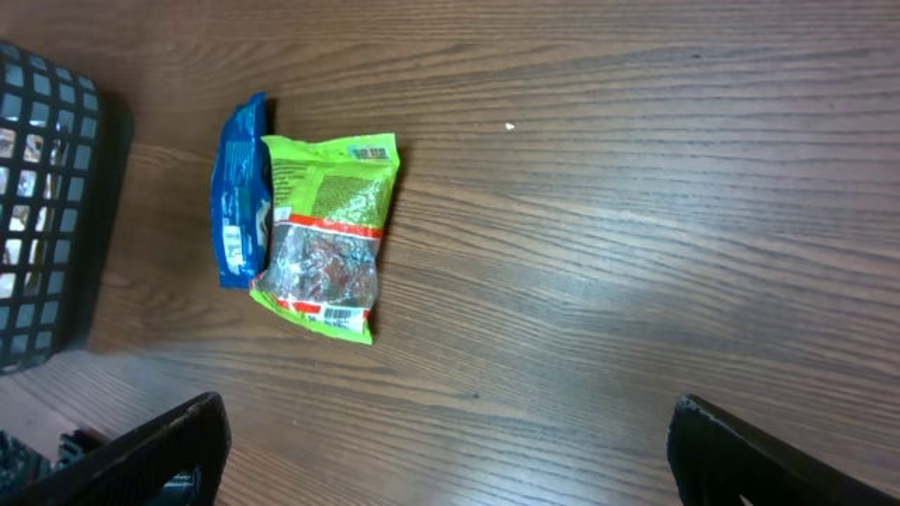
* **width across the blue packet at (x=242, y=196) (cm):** 5.5
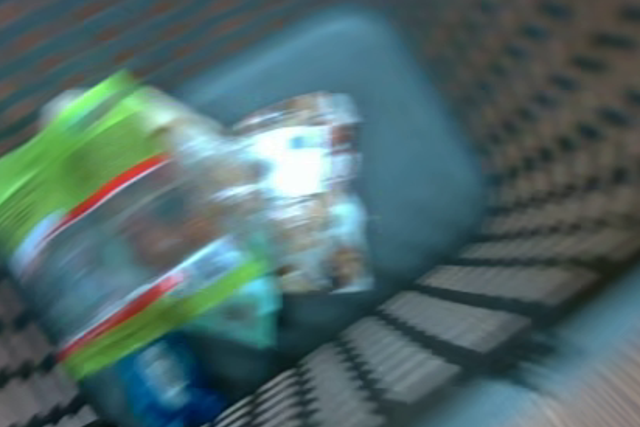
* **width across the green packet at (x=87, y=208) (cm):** 13.3
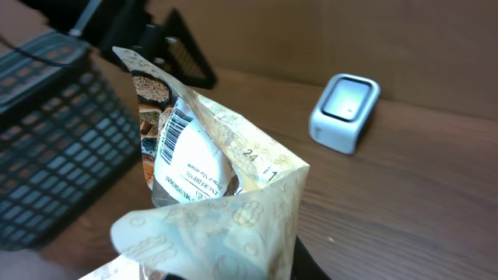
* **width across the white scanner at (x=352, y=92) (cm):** 9.3
